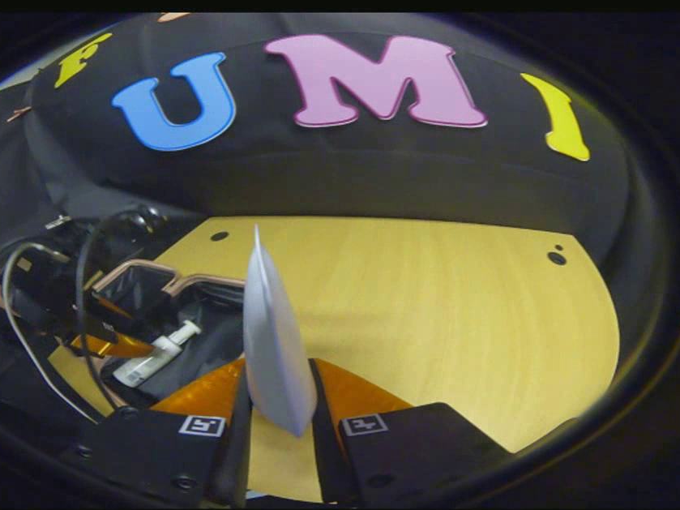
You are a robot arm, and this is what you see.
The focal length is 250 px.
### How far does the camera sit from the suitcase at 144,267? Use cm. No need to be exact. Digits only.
41

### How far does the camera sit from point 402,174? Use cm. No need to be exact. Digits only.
51

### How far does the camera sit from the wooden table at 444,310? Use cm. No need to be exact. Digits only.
37

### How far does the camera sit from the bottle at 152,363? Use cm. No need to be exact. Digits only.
25

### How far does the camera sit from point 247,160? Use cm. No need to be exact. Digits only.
52

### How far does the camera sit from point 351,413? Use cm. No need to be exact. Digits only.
8

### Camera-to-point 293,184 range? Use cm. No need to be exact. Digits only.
58

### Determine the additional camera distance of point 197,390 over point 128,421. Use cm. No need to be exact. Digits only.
4

